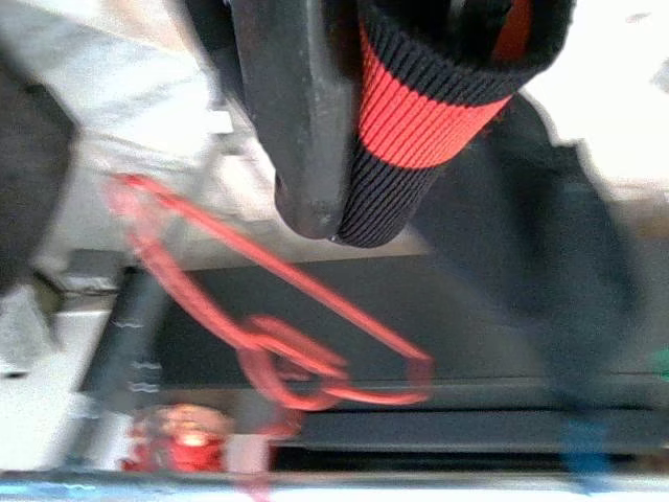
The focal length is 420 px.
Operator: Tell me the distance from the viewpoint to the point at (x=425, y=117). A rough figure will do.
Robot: From the lens, the point at (x=425, y=117) is about 7 centimetres away.
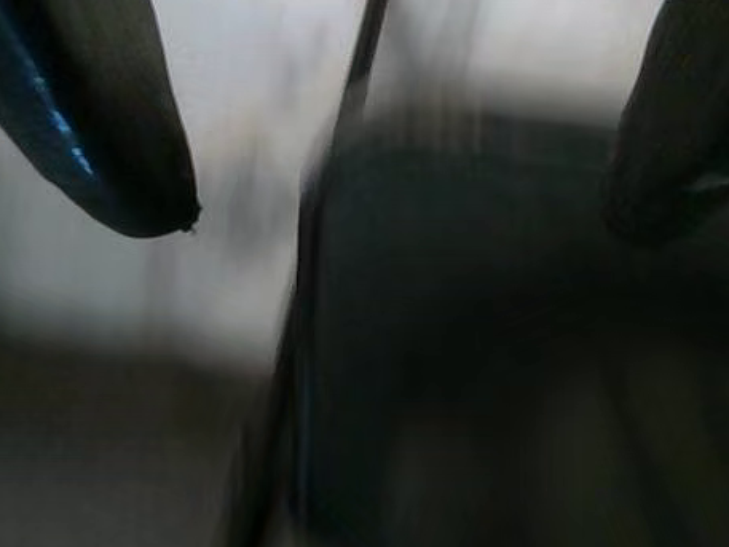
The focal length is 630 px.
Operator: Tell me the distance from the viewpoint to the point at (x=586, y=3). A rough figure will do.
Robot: From the lens, the point at (x=586, y=3) is about 60 centimetres away.
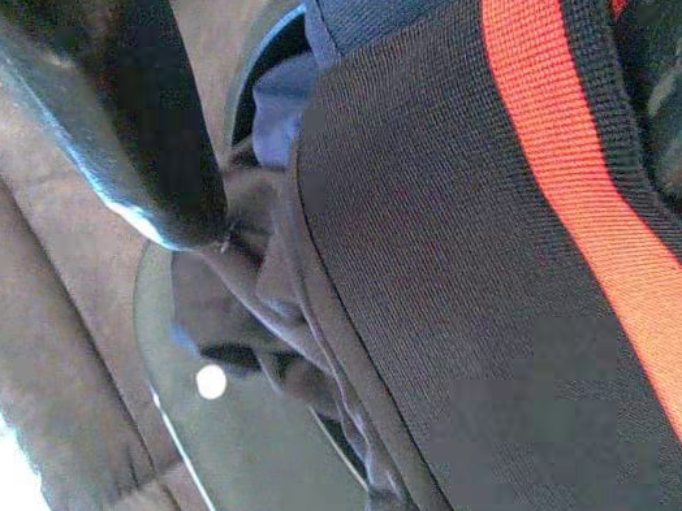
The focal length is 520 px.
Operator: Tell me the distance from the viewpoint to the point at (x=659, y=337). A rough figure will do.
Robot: From the lens, the point at (x=659, y=337) is about 9 centimetres away.
